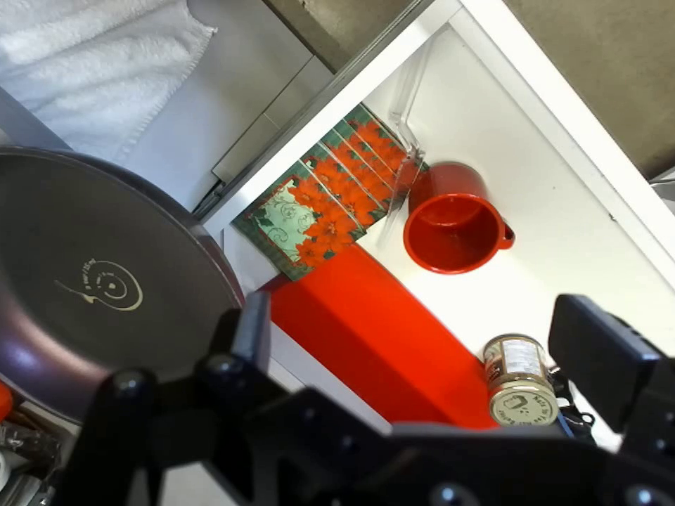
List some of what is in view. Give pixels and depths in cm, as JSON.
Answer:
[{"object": "pan", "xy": [71, 281], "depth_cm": 48.3}]

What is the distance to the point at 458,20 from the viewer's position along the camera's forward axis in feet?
1.18

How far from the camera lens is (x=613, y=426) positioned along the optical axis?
13.2cm

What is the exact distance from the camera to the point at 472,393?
0.72m

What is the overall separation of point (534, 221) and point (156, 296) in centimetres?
39.9

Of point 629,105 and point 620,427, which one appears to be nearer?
point 620,427

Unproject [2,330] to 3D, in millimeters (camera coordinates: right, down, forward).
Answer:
(-330, 77, 491)

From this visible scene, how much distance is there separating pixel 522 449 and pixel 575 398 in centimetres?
59.6

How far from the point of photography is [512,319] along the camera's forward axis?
639 mm

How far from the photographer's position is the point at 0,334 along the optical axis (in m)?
0.49

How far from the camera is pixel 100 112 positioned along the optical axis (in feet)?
1.83

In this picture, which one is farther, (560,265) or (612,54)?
(612,54)

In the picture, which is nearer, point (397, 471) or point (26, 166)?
point (397, 471)

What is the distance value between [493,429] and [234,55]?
711 millimetres

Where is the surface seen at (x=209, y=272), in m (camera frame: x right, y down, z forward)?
(-0.105, 0.016, 0.416)

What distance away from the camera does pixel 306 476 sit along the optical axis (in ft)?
0.30

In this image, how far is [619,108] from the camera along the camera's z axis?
4.745 ft

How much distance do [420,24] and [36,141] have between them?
324 millimetres
